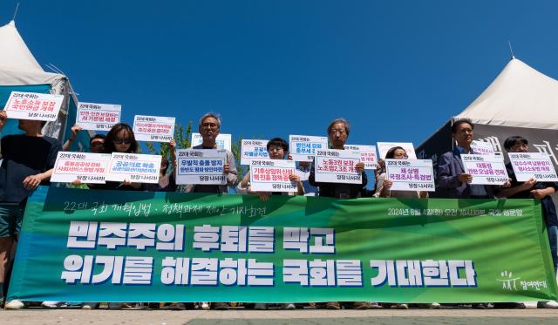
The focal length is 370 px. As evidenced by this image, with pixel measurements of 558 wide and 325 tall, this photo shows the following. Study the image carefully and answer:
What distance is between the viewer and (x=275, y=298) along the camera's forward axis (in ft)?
11.3

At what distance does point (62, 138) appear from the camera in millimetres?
5797

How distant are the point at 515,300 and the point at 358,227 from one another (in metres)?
1.67

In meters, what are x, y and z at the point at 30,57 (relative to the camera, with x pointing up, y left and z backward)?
(2.03, 4.78, -7.13)

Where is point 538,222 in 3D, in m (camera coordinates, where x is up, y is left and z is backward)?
(-0.65, -2.79, -4.00)

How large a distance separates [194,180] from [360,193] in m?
1.82

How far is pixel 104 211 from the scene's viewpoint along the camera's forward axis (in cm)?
354

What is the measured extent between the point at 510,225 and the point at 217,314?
316 cm

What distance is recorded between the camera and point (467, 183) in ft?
13.6

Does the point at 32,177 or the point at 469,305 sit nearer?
the point at 32,177

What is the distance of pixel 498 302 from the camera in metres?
3.71

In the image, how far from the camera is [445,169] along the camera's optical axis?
4.31 metres

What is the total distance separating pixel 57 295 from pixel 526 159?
16.3ft

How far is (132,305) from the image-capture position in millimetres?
3822

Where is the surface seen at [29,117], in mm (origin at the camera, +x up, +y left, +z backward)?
(449, 2476, -3680)

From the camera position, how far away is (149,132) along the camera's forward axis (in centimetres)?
529

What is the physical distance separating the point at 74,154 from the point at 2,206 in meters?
0.76

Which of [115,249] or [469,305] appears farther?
[469,305]

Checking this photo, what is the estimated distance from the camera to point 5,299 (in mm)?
3279

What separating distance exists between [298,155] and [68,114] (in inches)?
149
